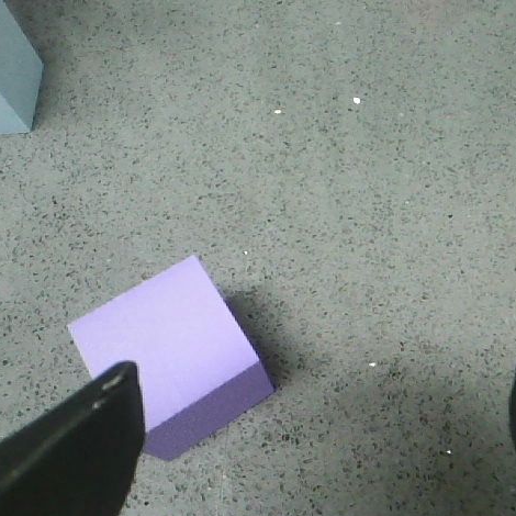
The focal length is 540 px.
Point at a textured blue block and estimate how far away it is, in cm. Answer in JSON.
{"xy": [9, 63], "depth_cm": 33.4}
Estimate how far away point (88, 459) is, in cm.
9.1
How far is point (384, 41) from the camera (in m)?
0.387
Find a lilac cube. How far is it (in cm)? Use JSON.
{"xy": [170, 324], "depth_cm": 23.2}
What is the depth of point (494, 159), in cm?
34.0
